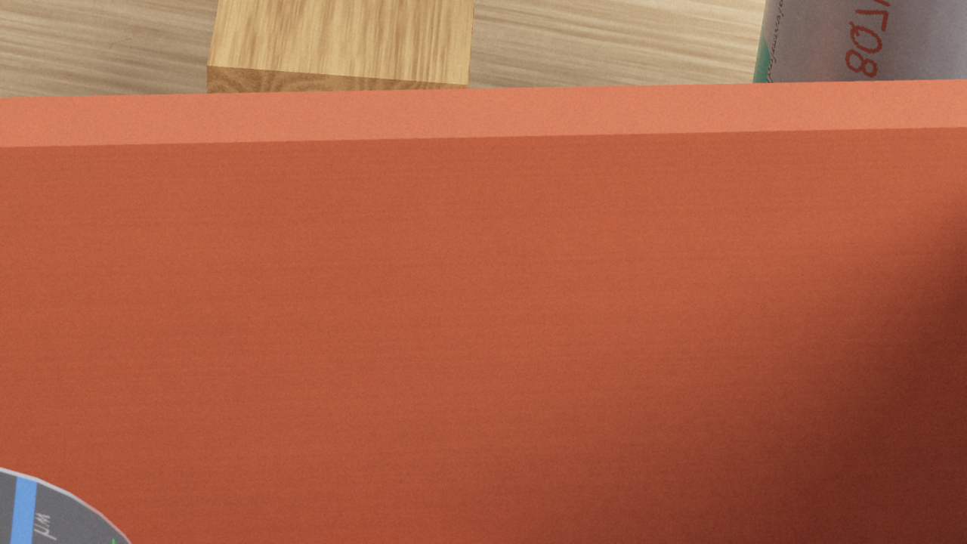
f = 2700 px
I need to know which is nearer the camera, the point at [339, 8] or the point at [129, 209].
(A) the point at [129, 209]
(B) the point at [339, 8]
(A)
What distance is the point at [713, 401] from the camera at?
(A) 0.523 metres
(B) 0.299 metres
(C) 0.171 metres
(A)
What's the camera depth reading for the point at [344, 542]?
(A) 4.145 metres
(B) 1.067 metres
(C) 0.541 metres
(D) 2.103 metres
(C)
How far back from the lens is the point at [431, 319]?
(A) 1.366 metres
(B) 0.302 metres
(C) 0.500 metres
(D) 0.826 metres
(C)
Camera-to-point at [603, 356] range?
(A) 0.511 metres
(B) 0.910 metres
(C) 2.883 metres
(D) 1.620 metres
(A)
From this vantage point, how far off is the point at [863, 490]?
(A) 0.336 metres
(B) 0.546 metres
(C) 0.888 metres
(B)
